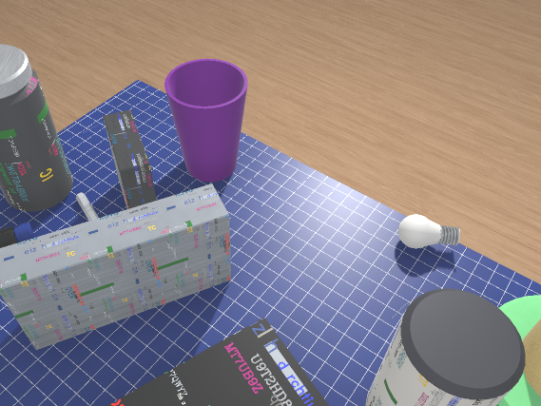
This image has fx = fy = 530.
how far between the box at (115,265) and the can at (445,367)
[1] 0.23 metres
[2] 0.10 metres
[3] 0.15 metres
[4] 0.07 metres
1
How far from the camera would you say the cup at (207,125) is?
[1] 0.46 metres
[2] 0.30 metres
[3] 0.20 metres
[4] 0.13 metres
1
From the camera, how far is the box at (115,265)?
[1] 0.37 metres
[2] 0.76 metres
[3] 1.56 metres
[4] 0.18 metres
1
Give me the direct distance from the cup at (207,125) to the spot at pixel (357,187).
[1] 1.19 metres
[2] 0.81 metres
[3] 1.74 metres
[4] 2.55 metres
1
